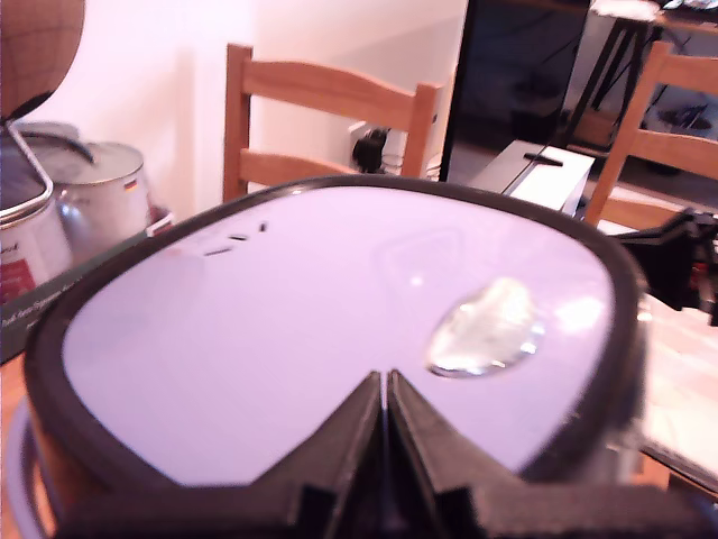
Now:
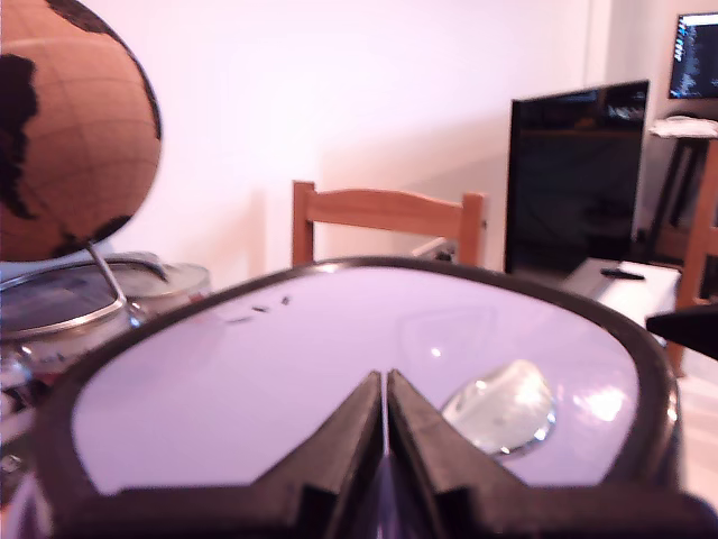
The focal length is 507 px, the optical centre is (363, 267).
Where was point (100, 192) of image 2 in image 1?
[19, 68]
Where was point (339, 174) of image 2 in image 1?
[276, 37]
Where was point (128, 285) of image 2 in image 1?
[52, 168]
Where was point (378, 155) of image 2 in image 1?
[320, 16]
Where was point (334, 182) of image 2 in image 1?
[272, 46]
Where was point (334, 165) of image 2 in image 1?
[272, 26]
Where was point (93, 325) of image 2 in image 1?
[21, 217]
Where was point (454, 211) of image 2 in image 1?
[407, 101]
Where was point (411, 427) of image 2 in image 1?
on the gripper
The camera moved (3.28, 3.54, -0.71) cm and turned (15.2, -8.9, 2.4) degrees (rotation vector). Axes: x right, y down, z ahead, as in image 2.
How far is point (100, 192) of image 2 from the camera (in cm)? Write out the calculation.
Match in image 1: (19, 68)
Lens distortion: small
Corrected for the turn = (19, 68) rotated by (-15.2, 8.9, -2.4) degrees = (135, 232)
Shift in y = 232 − 192 = 40 px
Pixels from centre = 232 − 267 = -35 px
Depth = (focal length × move down − pixels from centre × move ahead) / shift = (507 × 3.54 − (-35) × (-0.71)) / 40 = (1794.78 − 24.85) / 40 = 1769.93 / 40 = 44.2 cm
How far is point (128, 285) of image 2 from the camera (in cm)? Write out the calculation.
Match in image 1: (52, 168)
Lens distortion: small
Corrected for the turn = (52, 168) rotated by (-15.2, 8.9, -2.4) degrees = (154, 317)
Shift in y = 317 − 285 = 32 px
Pixels from centre = 317 − 267 = 50 px
Depth = (focal length × move down − pixels from centre × move ahead) / shift = (507 × 3.54 − 50 × (-0.71)) / 32 = (1794.78 − (-35.5)) / 32 = 1830.28 / 32 = 57.2 cm
